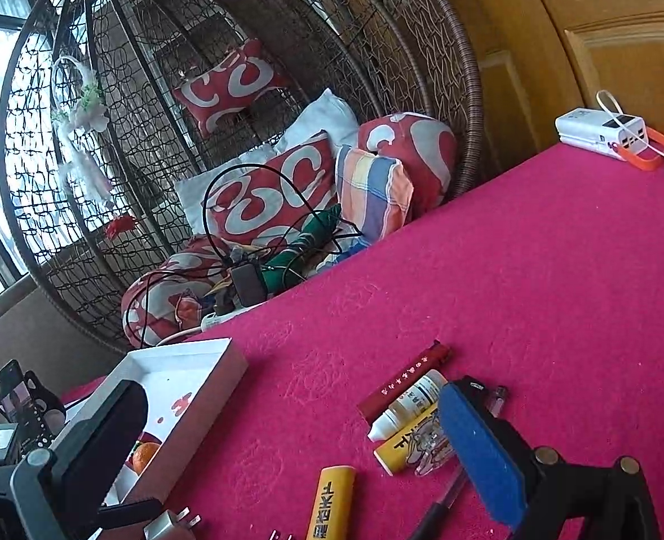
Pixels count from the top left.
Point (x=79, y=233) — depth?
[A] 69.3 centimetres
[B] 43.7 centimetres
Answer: [A] 69.3 centimetres
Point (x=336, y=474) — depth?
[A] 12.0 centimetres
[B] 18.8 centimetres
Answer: [B] 18.8 centimetres
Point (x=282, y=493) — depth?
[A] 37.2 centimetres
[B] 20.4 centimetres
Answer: [B] 20.4 centimetres
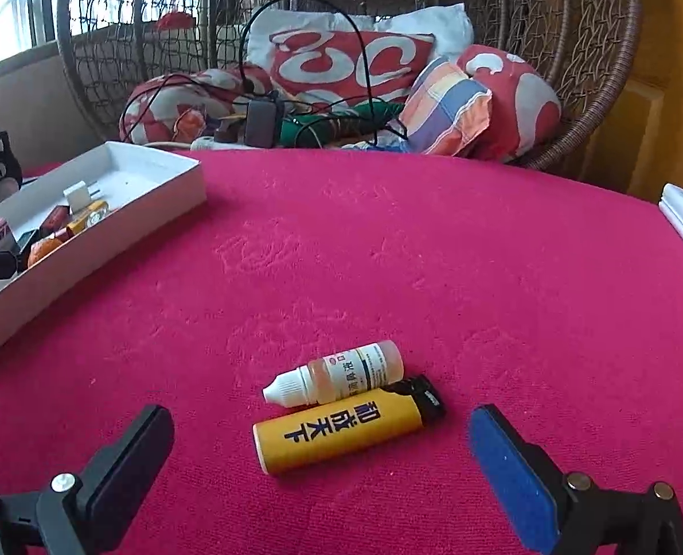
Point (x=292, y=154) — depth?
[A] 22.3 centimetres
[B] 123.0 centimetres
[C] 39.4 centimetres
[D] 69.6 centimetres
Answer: [C] 39.4 centimetres
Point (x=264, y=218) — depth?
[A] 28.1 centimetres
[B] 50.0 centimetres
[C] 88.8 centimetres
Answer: [A] 28.1 centimetres
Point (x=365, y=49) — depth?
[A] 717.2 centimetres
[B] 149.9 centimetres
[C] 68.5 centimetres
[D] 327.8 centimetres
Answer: [C] 68.5 centimetres
